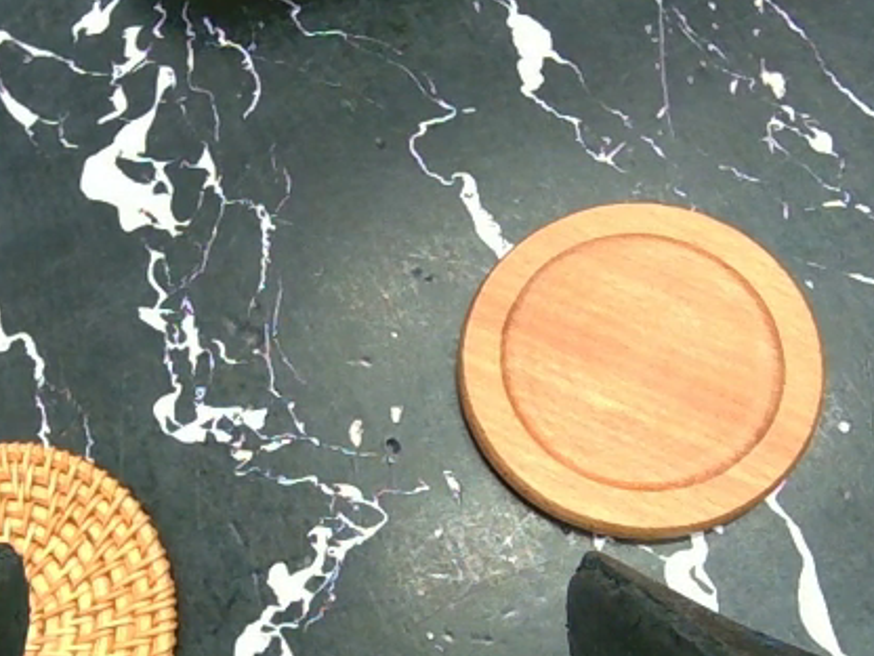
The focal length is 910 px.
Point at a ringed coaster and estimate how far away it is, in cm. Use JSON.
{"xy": [643, 373], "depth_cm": 22.9}
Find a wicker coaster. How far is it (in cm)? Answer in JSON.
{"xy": [19, 495], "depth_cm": 24.2}
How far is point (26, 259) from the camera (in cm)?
26.8
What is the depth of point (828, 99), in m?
0.250
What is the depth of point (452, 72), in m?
0.267
